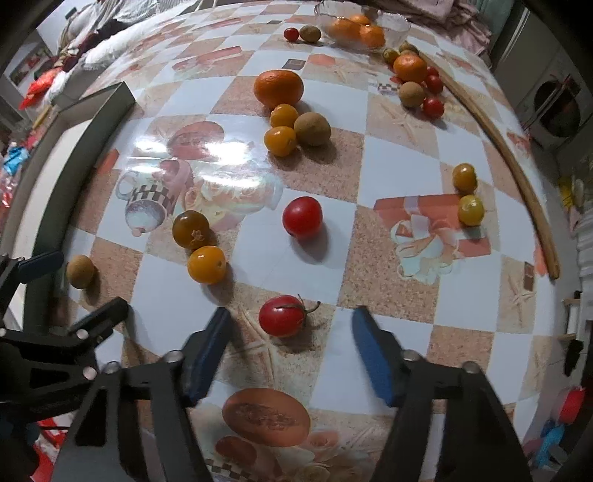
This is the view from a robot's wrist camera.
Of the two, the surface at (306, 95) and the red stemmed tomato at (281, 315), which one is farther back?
the surface at (306, 95)
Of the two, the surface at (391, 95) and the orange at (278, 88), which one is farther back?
the surface at (391, 95)
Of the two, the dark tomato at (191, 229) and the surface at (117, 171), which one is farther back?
the surface at (117, 171)
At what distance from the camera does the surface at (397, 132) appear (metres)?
0.152 metres
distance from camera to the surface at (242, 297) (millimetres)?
127 millimetres
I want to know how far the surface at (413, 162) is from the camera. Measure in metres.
0.145 metres
